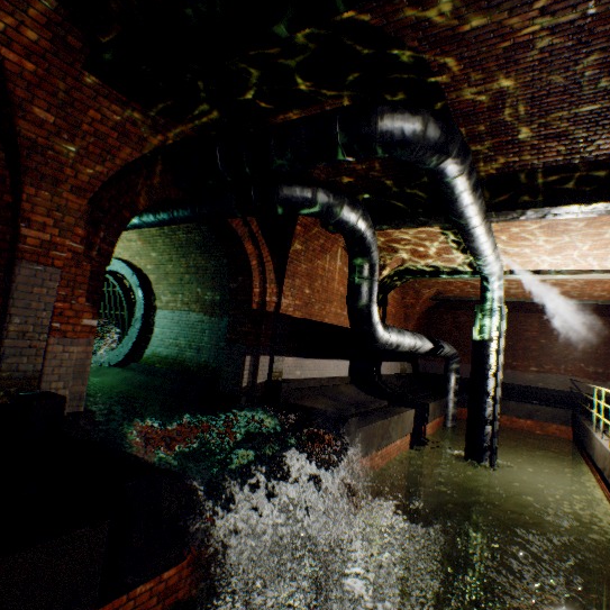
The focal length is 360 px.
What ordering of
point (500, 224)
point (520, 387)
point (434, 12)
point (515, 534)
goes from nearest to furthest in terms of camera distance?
point (434, 12)
point (500, 224)
point (515, 534)
point (520, 387)

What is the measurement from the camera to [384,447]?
8.93 m

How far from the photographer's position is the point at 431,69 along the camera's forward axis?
3.83 metres

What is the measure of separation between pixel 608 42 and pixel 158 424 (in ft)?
27.3

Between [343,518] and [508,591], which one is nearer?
[343,518]

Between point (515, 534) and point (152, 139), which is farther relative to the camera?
point (515, 534)

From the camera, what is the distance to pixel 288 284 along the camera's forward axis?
28.1 ft

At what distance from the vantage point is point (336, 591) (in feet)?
22.8

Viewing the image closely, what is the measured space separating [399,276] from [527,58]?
9.05 m

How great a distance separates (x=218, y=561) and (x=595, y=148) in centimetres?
714

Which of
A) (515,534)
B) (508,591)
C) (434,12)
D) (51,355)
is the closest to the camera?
(434,12)

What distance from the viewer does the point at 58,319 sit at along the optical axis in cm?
478

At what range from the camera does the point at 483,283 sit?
1046cm

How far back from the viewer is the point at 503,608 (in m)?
9.51

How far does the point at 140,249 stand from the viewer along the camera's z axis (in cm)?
1091

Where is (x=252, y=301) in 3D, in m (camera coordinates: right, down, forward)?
(-1.15, -0.06, 8.07)

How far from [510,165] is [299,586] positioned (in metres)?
7.46

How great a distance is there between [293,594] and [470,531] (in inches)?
256

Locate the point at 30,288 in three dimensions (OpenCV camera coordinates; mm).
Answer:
(-3221, -191, 4434)

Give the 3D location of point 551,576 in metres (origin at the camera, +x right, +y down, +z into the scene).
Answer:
(7.68, 8.48, 10.60)

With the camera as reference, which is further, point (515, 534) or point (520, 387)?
point (520, 387)

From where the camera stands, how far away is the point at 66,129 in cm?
433

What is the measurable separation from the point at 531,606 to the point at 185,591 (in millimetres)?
10817
